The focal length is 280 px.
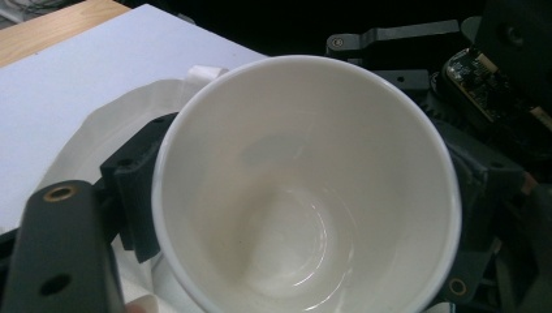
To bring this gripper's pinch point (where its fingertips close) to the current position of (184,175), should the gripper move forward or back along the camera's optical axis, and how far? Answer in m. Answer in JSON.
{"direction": "back", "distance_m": 0.021}

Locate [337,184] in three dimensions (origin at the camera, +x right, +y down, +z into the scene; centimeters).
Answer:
(2.4, 1.1, 11.2)

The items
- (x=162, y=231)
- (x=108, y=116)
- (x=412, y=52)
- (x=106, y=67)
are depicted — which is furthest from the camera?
(x=106, y=67)

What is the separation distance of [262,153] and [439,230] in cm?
6.4

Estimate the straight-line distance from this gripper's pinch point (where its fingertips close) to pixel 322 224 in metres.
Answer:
0.036

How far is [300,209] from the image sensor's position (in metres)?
0.121

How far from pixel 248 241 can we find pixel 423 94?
0.299 feet

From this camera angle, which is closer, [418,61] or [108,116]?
[418,61]

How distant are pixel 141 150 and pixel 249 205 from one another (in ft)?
0.169

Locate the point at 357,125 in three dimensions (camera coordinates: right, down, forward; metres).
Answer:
(0.028, -0.011, 0.098)

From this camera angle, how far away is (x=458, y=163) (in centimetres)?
7.7

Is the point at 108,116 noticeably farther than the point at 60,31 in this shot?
No

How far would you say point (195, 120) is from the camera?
0.284 feet

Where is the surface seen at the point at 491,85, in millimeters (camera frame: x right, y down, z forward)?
(76, -25, 99)

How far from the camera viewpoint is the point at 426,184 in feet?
0.268

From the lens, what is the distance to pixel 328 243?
11.1cm

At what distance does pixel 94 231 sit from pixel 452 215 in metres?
0.085

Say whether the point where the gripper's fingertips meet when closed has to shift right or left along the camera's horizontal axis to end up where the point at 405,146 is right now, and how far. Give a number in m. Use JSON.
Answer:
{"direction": "right", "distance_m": 0.035}

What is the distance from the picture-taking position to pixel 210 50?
41.8 centimetres

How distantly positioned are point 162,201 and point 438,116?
0.104 metres

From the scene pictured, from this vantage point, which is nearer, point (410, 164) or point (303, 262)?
point (410, 164)

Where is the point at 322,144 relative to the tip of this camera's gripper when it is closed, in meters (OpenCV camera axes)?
(0.013, 0.000, 0.001)

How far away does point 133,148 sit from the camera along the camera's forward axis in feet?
0.267

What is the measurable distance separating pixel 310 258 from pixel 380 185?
0.039 meters

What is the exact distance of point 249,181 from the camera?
0.115 metres

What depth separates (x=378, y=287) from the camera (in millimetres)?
83

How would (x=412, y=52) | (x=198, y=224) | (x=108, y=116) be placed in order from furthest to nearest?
1. (x=108, y=116)
2. (x=412, y=52)
3. (x=198, y=224)
